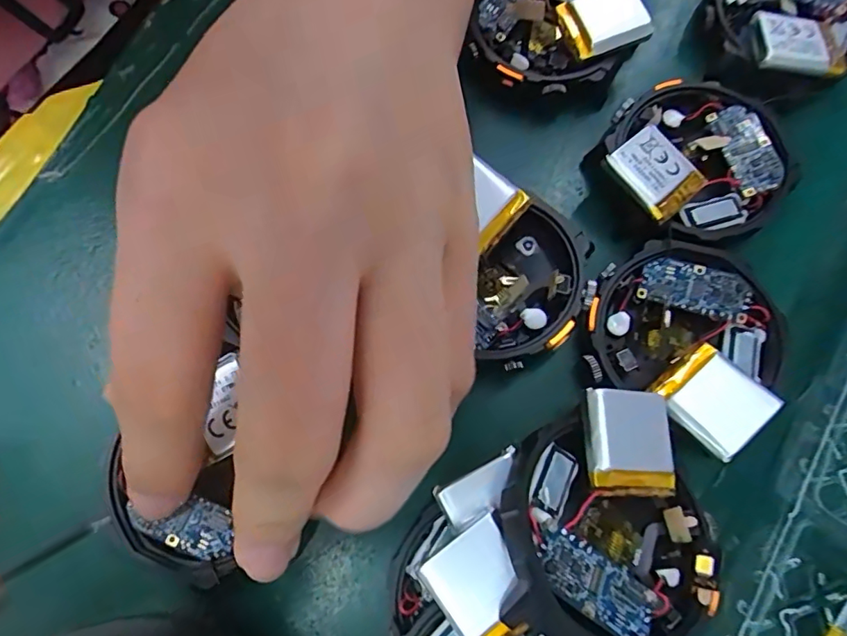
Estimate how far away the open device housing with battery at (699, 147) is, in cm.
14.3
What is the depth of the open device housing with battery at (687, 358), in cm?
13.0
